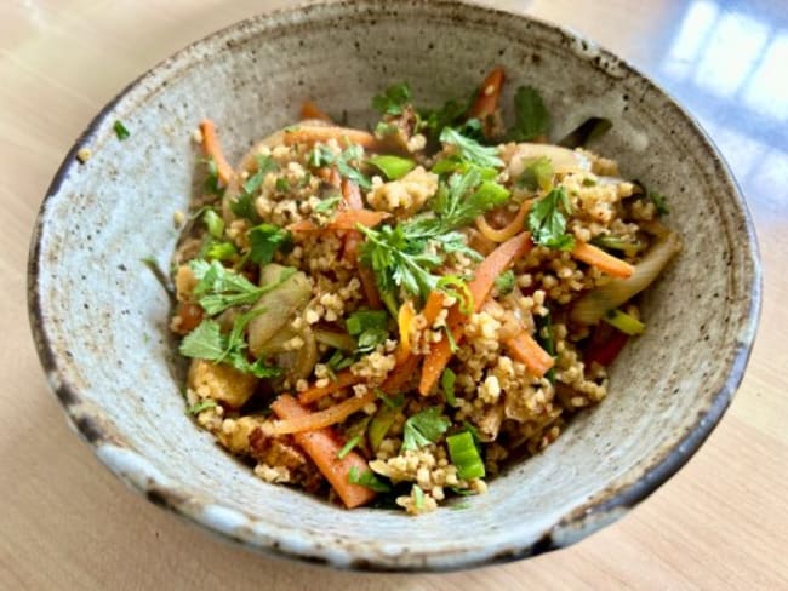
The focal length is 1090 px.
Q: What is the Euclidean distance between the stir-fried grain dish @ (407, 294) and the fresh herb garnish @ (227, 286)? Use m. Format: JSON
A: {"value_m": 0.051}
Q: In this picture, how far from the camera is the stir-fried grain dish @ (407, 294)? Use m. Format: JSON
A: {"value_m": 0.267}
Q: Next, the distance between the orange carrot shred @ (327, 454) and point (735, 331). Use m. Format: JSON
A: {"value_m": 0.100}
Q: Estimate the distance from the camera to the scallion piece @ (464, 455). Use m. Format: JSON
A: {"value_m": 0.264}
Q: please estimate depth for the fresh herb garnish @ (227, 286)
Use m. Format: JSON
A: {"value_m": 0.285}
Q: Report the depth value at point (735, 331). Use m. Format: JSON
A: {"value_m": 0.247}
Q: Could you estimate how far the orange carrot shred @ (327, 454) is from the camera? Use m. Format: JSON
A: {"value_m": 0.267}
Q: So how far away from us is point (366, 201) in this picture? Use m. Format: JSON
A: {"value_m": 0.292}
